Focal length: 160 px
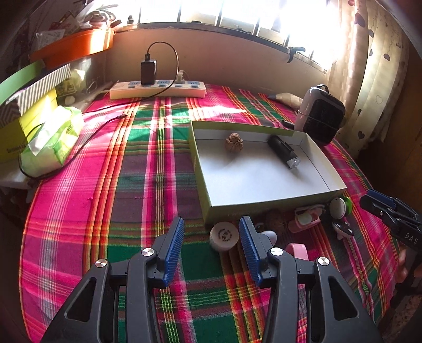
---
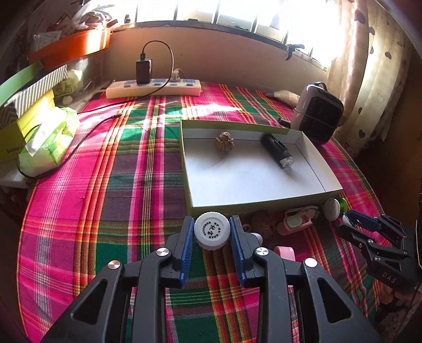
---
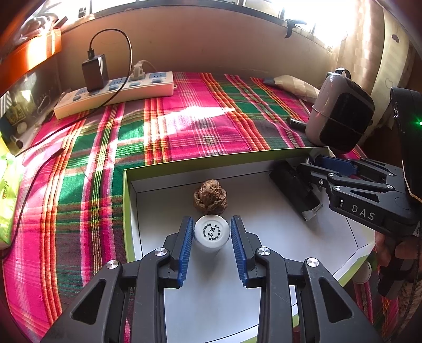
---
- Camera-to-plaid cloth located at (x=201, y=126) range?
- approximately 8.2 inches
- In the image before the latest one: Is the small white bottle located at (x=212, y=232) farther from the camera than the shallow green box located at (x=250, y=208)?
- no
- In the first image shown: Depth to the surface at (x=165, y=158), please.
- approximately 8.6 inches
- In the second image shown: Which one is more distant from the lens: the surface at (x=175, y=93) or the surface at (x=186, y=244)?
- the surface at (x=175, y=93)
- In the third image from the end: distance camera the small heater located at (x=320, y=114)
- approximately 11.1 inches
